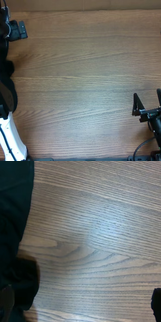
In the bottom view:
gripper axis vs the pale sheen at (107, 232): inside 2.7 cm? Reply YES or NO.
NO
